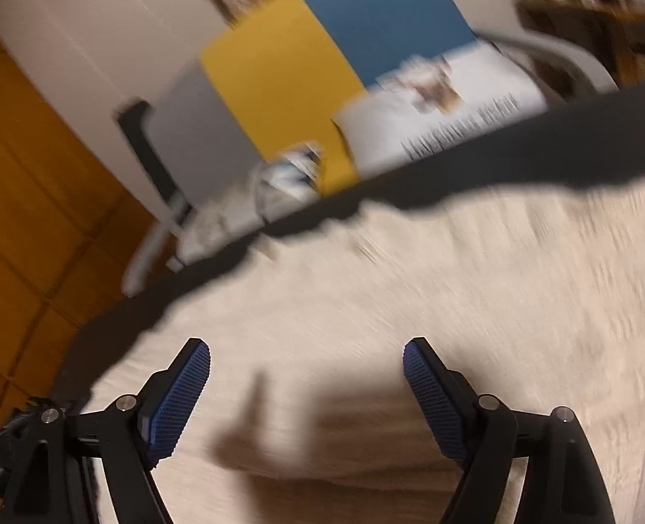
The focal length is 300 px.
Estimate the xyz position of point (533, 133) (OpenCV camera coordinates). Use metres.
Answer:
(0.209, -0.124, 0.217)

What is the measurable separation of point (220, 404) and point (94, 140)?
1608 mm

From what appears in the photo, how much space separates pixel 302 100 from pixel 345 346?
30.65 inches

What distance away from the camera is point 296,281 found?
0.229m

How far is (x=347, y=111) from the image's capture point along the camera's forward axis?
2.288 feet

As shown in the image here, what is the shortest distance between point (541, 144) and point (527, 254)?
15.3cm

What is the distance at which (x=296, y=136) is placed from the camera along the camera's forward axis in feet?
2.691

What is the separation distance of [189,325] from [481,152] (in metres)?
0.331

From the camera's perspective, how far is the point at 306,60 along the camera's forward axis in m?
0.682

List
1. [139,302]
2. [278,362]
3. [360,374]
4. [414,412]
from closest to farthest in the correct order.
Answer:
1. [414,412]
2. [360,374]
3. [278,362]
4. [139,302]

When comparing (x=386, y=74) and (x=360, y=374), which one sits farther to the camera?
(x=386, y=74)

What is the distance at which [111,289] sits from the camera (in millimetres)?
1103

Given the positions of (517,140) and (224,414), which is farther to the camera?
(517,140)

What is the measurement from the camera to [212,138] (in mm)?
866

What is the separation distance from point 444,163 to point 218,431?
0.970 ft

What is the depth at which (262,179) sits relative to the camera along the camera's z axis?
73.8 centimetres

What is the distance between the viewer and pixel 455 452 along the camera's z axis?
63 millimetres

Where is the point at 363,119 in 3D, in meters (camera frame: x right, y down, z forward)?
(0.100, -0.331, 0.637)

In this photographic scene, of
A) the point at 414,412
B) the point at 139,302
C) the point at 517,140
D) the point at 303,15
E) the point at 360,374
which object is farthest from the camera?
the point at 303,15

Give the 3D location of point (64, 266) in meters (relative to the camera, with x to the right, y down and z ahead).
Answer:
(-1.082, 0.015, 0.909)

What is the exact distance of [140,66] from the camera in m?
0.873

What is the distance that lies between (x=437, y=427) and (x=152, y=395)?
0.087 m

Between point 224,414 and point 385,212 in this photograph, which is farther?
point 385,212
